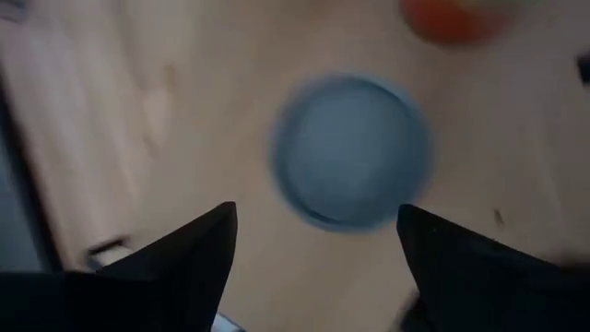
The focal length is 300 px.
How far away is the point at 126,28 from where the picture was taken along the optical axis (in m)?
0.391

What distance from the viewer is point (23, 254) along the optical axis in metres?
0.479

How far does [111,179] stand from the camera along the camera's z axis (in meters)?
0.428

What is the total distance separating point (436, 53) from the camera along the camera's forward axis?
6.33 inches

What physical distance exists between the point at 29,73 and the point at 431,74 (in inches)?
22.40

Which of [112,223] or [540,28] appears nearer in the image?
[540,28]

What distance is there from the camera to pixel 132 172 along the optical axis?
0.416 metres

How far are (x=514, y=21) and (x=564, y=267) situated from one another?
234 mm

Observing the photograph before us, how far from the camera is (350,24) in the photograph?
172 mm

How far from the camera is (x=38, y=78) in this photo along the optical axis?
44.8 cm

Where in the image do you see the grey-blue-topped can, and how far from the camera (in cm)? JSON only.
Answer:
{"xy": [350, 151], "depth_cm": 18.1}

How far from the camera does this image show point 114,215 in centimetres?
43.4

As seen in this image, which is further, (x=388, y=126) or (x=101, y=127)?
(x=101, y=127)

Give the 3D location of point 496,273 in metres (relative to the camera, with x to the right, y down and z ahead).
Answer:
(0.043, 0.022, 0.063)

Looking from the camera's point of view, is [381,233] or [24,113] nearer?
[381,233]

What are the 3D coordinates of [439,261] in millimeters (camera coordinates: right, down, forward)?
(40, 26, 83)

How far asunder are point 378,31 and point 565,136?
0.226 meters

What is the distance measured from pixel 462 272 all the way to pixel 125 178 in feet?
1.469
